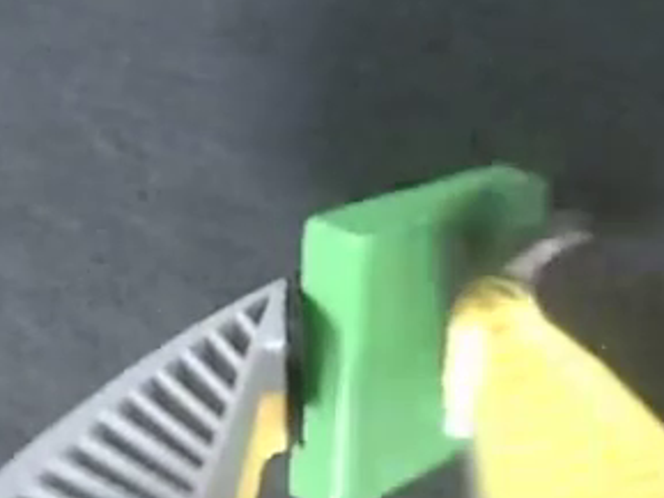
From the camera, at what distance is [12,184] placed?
0.118 meters

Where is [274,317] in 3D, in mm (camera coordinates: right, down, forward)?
(-6, 8, 117)

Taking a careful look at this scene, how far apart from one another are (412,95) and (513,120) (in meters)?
0.011

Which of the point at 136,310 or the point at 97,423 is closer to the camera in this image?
the point at 97,423

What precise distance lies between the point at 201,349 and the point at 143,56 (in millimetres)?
32

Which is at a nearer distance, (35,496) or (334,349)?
(35,496)

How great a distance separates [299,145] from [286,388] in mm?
26

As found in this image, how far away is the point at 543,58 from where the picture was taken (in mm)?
108

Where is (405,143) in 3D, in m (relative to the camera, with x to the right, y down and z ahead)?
(0.008, -0.012, 0.114)

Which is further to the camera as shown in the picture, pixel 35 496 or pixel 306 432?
pixel 306 432

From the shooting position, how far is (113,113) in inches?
4.46

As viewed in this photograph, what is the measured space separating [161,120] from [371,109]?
0.90 inches

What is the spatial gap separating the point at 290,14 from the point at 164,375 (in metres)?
0.039

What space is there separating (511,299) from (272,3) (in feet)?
0.141

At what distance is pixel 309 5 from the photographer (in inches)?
4.20

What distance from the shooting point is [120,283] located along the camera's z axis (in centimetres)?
12.3

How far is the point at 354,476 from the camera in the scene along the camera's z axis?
0.118 m

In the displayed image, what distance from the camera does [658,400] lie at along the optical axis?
128mm

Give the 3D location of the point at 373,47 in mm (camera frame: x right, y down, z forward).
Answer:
(4, -21, 109)

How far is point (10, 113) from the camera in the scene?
0.114m

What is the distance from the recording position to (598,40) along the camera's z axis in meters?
0.107
